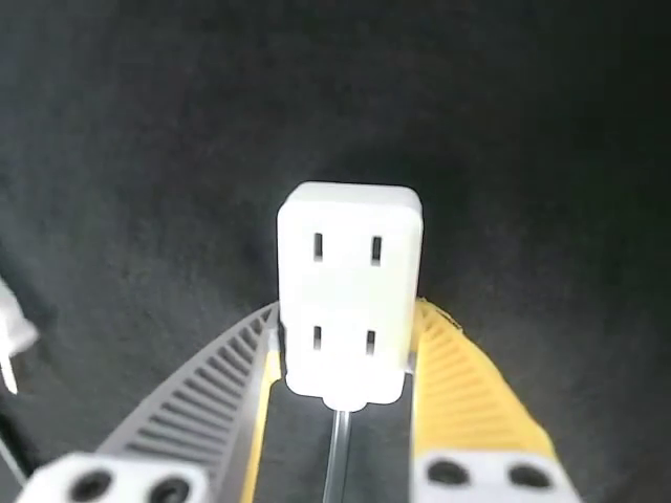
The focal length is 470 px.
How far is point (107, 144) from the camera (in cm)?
12.9
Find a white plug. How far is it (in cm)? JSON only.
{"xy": [348, 238], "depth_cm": 10.1}
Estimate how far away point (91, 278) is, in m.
0.145
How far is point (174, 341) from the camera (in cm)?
14.8
